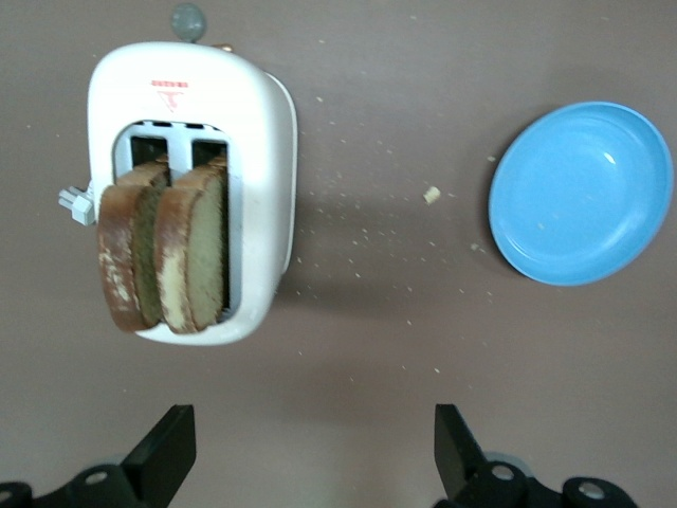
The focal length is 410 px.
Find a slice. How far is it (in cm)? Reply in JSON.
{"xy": [188, 227], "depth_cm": 23.6}
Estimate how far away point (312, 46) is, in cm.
40.7
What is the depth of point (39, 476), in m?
0.556
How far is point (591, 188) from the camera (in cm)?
45.2
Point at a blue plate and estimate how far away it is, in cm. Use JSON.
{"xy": [582, 187], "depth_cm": 45.2}
